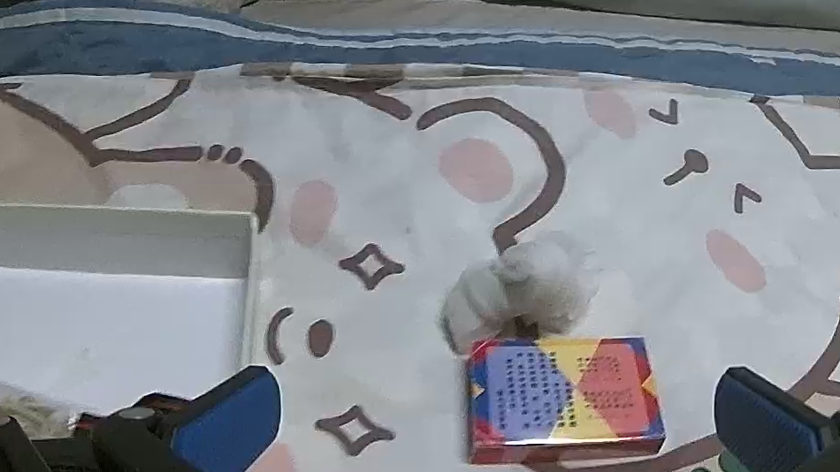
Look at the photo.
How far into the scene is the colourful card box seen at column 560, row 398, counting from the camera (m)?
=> The colourful card box seen at column 560, row 398 sits about 0.306 metres away.
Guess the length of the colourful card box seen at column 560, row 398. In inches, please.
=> I make the colourful card box seen at column 560, row 398 about 3.6 inches.
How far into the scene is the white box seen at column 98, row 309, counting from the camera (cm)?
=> Estimated at 32.3 centimetres.
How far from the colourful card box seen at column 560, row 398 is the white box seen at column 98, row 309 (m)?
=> About 0.258 metres apart.
